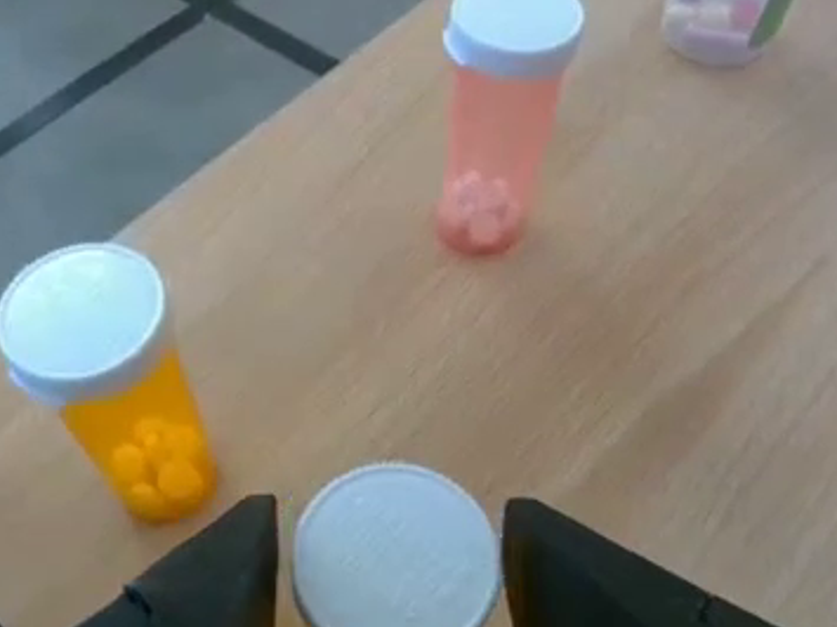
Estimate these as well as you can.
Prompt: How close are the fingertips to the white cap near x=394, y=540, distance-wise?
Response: 1.6 cm

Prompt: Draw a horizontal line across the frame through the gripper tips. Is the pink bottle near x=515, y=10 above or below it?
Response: above

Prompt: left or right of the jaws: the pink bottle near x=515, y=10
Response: right

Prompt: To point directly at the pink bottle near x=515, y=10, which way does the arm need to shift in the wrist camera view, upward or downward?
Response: up

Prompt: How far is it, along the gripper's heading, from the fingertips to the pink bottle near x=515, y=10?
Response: 7.3 cm

